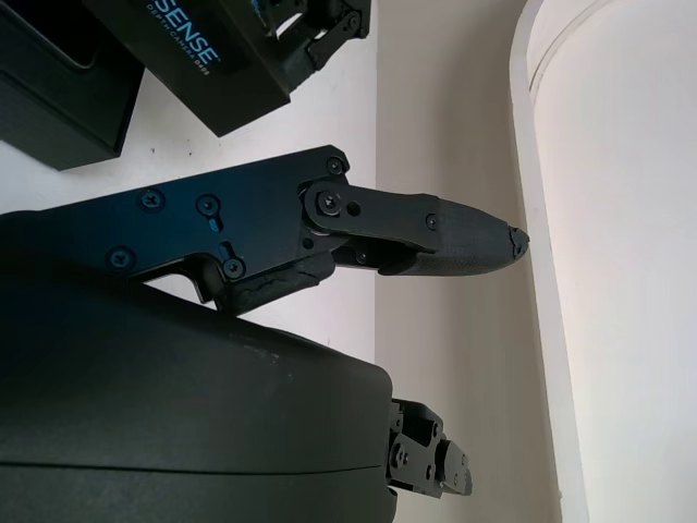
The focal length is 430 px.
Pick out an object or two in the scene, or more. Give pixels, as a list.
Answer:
- lid (202, 55)

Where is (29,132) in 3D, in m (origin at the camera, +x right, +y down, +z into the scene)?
(-0.133, -0.053, 0.172)

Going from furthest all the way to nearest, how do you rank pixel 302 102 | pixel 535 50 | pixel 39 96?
1. pixel 535 50
2. pixel 302 102
3. pixel 39 96

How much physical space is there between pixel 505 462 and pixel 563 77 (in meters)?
0.591

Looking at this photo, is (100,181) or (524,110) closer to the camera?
(100,181)

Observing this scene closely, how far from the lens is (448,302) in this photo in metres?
0.644

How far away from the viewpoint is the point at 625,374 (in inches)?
22.55

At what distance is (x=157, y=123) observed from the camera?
27.0 cm

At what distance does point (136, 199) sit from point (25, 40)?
13.4cm

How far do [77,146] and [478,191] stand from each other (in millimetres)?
594

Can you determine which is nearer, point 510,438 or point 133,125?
point 133,125

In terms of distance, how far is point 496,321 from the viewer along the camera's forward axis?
1.998 feet

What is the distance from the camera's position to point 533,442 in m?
0.551

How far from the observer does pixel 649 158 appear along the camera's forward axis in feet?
2.037

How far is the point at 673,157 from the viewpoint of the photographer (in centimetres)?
61.1

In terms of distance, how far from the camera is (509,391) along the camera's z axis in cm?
58.0

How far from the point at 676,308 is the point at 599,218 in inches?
6.17

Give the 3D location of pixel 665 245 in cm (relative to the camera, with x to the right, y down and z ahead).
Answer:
(42.9, -2.3, 59.0)
